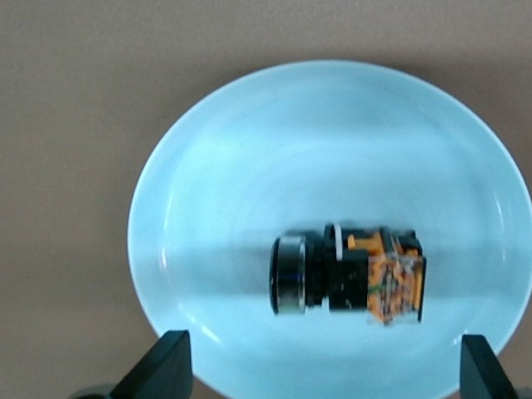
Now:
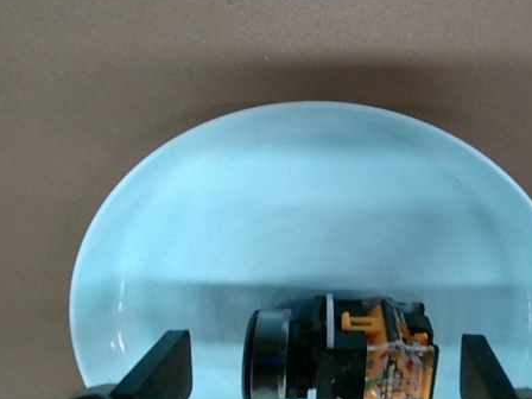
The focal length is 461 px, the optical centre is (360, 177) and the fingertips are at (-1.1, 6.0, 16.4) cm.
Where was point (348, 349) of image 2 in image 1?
[353, 260]
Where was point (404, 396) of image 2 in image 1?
[399, 300]
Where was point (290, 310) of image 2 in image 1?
[305, 236]
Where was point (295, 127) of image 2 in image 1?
[306, 84]
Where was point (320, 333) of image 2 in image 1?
[330, 248]
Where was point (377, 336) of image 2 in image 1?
[376, 253]
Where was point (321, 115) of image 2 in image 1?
[331, 73]
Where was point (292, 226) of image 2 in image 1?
[306, 168]
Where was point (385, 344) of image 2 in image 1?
[383, 257]
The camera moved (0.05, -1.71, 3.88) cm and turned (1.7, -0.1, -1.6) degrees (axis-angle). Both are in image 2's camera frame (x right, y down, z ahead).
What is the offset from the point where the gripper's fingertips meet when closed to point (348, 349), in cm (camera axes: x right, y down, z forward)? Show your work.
In image 1: (353, 260)
Lens distortion: small
Without the rotation = (353, 260) rotated by (-1.7, 0.1, 1.6) degrees = (351, 274)
Parallax in y = 274 − 349 = -75 px
Pixels from centre = 274 − 177 = 97 px
Depth = (focal length × move down − pixels from centre × move ahead) ÷ parallax = (461 × (-1.71) − 97 × 3.88) ÷ (-75) = (-788.31 − 376.36) ÷ (-75) = -1164.67 ÷ (-75) = 15.5 cm
Right of the camera = (x − centre x) × depth ÷ focal length = (348 − 360) × 15.5 ÷ 461 = -0.4 cm
Down from the camera = (y − centre y) × depth ÷ focal length = (349 − 177) × 15.5 ÷ 461 = 5.8 cm
Offset = (right, down, depth) − fingertips = (-0.4, 5.8, 15.5) − (-1.1, 6.0, 16.4) = (0.7, -0.2, -0.9) cm
Between the fingers? yes
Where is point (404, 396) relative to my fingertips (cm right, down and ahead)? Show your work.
In image 1: (399, 300)
Lens distortion: small
Without the rotation = (399, 300) rotated by (-1.7, 0.1, 1.6) degrees = (396, 316)
Parallax in y = 316 − 396 = -80 px
Pixels from centre = 316 − 177 = 139 px
Depth = (focal length × move down − pixels from centre × move ahead) ÷ parallax = (461 × (-1.71) − 139 × 3.88) ÷ (-80) = (-788.31 − 539.32) ÷ (-80) = -1327.63 ÷ (-80) = 16.6 cm
Right of the camera = (x − centre x) × depth ÷ focal length = (404 − 360) × 16.6 ÷ 461 = 1.6 cm
Down from the camera = (y − centre y) × depth ÷ focal length = (396 − 177) × 16.6 ÷ 461 = 7.9 cm
Offset = (right, down, depth) − fingertips = (1.6, 7.9, 16.6) − (-1.1, 6.0, 16.4) = (2.7, 1.9, 0.2) cm
Between the fingers? no
